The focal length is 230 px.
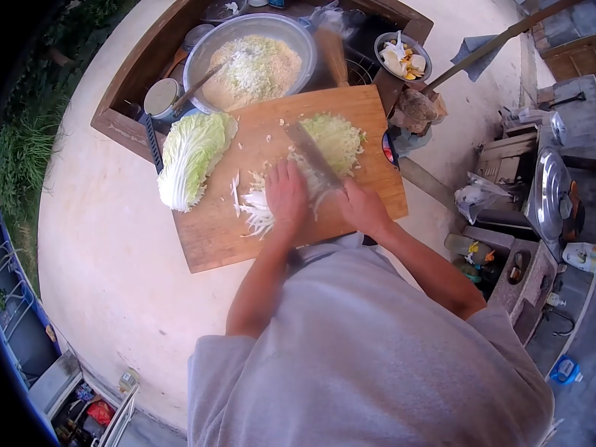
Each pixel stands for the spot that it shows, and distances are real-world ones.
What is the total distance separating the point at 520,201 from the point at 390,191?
41.53 inches

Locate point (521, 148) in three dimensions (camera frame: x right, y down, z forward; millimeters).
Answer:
(1530, -545, 961)

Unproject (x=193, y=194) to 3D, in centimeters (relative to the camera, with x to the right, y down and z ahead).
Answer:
(-24.5, -6.5, 49.0)

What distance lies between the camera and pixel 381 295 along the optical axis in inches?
11.00

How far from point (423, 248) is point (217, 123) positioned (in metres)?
0.52

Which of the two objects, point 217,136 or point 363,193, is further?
point 217,136

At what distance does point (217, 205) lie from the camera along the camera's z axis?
0.53 m

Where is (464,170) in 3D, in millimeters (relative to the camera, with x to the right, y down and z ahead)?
(1391, -458, 1534)

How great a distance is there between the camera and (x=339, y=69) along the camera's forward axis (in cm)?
61.9

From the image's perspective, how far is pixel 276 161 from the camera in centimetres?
52.3

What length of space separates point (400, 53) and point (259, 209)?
56.9 cm

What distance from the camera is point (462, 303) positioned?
303mm

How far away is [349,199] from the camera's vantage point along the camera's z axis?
0.41 m

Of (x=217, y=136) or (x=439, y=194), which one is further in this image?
(x=439, y=194)

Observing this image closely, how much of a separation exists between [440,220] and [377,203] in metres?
1.47

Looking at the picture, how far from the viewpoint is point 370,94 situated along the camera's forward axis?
516 millimetres

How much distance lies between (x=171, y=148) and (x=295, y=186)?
1.054ft

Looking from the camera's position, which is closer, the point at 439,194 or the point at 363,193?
the point at 363,193

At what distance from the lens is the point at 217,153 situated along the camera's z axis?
0.50 meters

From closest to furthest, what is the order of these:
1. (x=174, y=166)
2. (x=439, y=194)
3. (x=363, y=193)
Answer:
(x=363, y=193), (x=174, y=166), (x=439, y=194)

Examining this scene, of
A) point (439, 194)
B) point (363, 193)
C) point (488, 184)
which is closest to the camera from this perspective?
point (363, 193)

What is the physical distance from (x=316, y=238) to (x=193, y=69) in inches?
25.37

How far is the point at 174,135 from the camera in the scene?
0.48 metres
